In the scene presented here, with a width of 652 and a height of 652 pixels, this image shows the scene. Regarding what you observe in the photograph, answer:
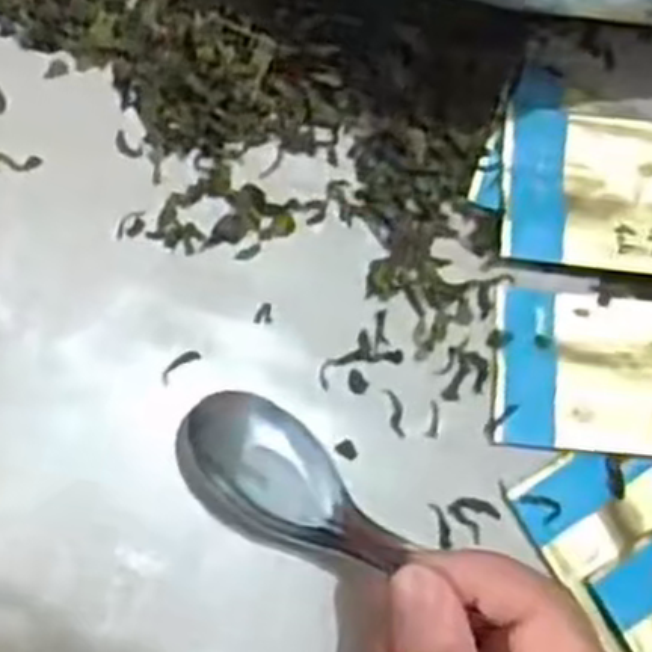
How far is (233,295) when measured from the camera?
1.217ft

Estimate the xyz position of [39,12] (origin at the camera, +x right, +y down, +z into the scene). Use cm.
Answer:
(-9.3, -10.1, 37.2)

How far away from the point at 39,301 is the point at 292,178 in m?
0.093

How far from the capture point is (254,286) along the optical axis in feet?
1.223

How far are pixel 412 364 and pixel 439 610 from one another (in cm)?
9.5

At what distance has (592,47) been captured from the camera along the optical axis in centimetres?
41.6

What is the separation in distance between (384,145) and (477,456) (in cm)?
10.9

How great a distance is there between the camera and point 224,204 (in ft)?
1.228

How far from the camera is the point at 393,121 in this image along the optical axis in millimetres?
389

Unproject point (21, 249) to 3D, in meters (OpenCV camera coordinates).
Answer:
(-0.096, -0.024, 0.358)

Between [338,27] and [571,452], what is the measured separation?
0.161 metres

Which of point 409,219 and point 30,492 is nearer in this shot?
point 30,492

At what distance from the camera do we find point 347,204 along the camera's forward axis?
1.263 feet

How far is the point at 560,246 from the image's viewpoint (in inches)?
15.31

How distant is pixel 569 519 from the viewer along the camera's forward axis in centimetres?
37.9

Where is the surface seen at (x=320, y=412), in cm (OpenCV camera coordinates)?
(-0.2, 2.9, 36.9)

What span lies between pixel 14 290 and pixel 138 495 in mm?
75

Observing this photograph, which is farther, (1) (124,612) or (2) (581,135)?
(2) (581,135)

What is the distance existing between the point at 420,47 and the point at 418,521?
158 mm

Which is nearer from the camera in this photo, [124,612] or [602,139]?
[124,612]

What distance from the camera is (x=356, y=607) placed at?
0.360 meters
